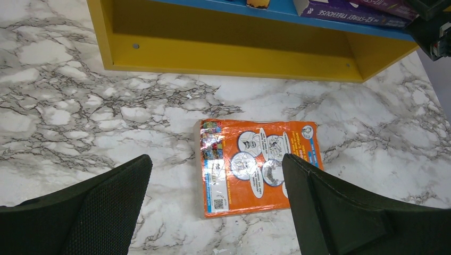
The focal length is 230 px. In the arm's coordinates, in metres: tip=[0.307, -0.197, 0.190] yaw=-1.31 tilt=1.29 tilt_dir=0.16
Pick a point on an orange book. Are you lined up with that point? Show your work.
Orange book: at (243, 147)
Spot straight below the gripper: (177, 193)
Error right in the picture: about 0.083 m
Error up in the picture: about 0.064 m
Picture right, in the arm's axes = (cos(yaw), sin(yaw)) = (cos(-1.31), sin(-1.31)) = (0.258, -0.966)
Picture up, in the arm's axes = (-sin(yaw), cos(yaw)) = (0.966, 0.258)
Move = error right * picture right + error up * picture up = 0.083 * (0.258, -0.966) + 0.064 * (0.966, 0.258) = (0.083, -0.064) m
New position = tip + move = (0.307, -0.197) + (0.083, -0.064) = (0.390, -0.261) m
Length of the move = sqrt(0.083^2 + (-0.064)^2) = 0.105 m
Lined up (within 0.02 m)? 0.105 >= 0.02, so no
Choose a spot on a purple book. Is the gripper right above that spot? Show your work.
Purple book: at (345, 14)
Spot straight below the gripper: (177, 193)
Error right in the picture: about 0.177 m
Error up in the picture: about 0.212 m
Picture right, in the arm's axes = (cos(yaw), sin(yaw)) = (cos(-1.31), sin(-1.31)) = (0.258, -0.966)
Picture up, in the arm's axes = (-sin(yaw), cos(yaw)) = (0.966, 0.258)
Move = error right * picture right + error up * picture up = 0.177 * (0.258, -0.966) + 0.212 * (0.966, 0.258) = (0.250, -0.116) m
New position = tip + move = (0.307, -0.197) + (0.250, -0.116) = (0.557, -0.313) m
Length of the move = sqrt(0.250^2 + (-0.116)^2) = 0.276 m
Lined up (within 0.02 m)? 0.276 >= 0.02, so no
